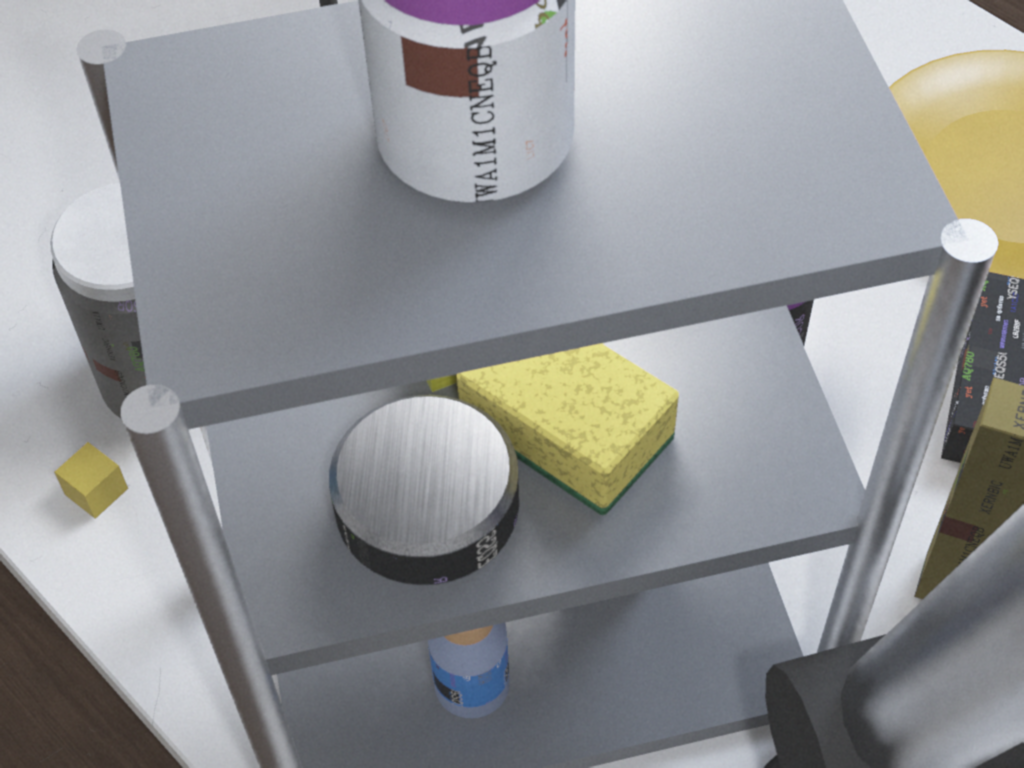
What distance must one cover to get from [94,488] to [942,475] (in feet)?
1.71

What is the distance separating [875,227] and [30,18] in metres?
0.88

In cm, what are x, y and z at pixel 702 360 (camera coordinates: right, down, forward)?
(9.4, -1.2, 79.8)

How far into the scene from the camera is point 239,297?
573 mm

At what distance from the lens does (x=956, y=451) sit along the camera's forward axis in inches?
39.53

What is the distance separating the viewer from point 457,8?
1.695 ft

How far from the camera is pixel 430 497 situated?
715 millimetres

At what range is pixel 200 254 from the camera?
1.918ft

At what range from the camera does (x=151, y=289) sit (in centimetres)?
57.6

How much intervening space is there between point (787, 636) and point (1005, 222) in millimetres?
367

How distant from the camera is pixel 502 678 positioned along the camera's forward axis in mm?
886

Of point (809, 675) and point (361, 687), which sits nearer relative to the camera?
point (809, 675)

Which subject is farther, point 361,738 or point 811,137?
point 361,738

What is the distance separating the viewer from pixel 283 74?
25.04 inches

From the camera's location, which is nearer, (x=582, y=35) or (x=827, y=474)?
(x=582, y=35)

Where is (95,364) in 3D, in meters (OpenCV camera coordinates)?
(-0.255, -0.012, 0.996)

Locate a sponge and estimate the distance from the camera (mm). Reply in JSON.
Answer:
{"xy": [579, 418], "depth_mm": 733}

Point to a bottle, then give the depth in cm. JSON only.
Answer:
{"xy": [471, 670], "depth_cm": 85.5}

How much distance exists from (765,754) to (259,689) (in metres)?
0.33
